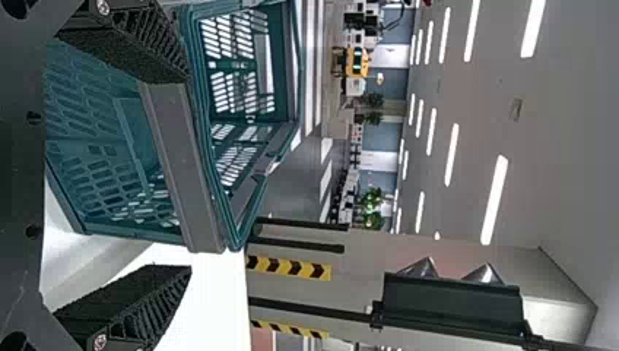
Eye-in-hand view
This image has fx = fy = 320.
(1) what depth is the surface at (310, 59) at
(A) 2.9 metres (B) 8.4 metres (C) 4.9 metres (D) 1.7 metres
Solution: C
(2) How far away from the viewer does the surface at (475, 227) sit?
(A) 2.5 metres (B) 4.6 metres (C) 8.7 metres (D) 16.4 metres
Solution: B
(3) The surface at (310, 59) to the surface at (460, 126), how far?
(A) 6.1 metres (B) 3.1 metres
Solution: B
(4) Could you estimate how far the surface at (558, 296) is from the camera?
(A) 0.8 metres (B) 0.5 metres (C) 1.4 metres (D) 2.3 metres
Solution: D
